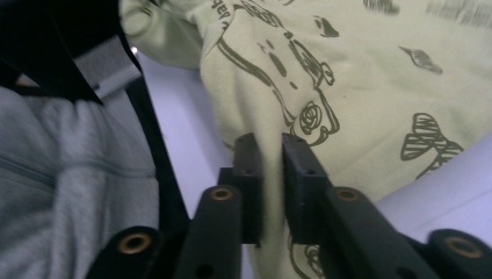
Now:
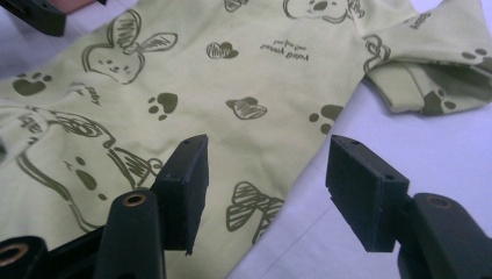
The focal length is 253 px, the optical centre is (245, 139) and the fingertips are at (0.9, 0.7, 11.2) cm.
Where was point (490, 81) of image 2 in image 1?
out of view
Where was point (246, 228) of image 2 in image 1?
[417, 162]
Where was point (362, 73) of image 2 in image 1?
out of view
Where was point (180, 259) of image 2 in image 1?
[351, 169]
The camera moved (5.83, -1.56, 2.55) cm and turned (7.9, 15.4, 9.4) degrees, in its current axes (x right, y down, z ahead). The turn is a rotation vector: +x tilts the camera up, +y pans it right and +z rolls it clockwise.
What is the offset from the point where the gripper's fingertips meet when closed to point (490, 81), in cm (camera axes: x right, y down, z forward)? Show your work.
Match in image 1: out of view, so can't triangulate
Depth ~ 17.7 cm
Right of the camera = (x - centre x) * depth / focal length = (490 - 245) * 17.7 / 253 = 17.1 cm
Down from the camera = (y - centre y) * depth / focal length = (81 - 139) * 17.7 / 253 = -4.1 cm
From the fingertips = (right, down, depth) - fingertips = (17.1, -4.1, 17.7) - (0.9, 0.7, 11.2) = (16.2, -4.8, 6.5) cm
Would the fingertips close on that exact spot? no
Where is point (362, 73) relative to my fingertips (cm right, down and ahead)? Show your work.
Match in image 1: out of view, so can't triangulate
Depth ~ 19.5 cm
Right of the camera = (x - centre x) * depth / focal length = (362 - 245) * 19.5 / 253 = 9.0 cm
Down from the camera = (y - centre y) * depth / focal length = (73 - 139) * 19.5 / 253 = -5.1 cm
From the fingertips = (right, down, depth) - fingertips = (9.0, -5.1, 19.5) - (0.9, 0.7, 11.2) = (8.1, -5.8, 8.3) cm
Would the fingertips close on that exact spot? no
